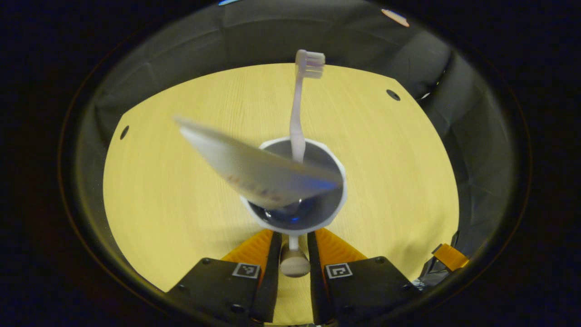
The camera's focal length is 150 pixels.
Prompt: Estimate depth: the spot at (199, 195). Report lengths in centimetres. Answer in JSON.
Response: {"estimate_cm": 20.4}

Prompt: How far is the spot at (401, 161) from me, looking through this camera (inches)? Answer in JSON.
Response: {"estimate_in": 9.8}

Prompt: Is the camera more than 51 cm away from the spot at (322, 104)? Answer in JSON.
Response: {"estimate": false}

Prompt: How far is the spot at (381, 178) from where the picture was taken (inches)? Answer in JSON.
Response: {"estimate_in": 9.2}

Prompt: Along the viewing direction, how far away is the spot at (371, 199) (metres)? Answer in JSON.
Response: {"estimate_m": 0.221}

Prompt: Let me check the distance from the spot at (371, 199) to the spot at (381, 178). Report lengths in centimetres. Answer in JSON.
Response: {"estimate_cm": 5.3}

